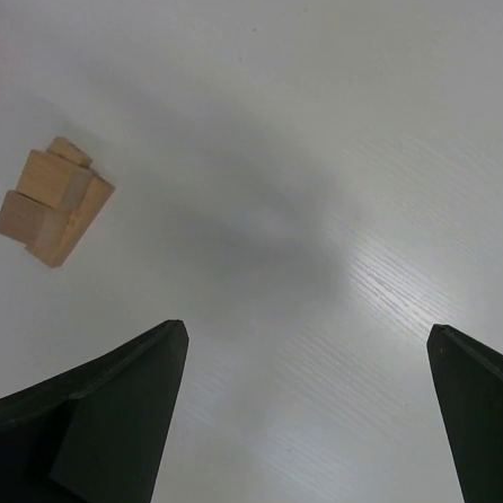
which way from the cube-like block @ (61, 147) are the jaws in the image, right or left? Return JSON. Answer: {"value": "right"}
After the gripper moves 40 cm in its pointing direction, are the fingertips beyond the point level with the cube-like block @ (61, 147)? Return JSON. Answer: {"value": true}
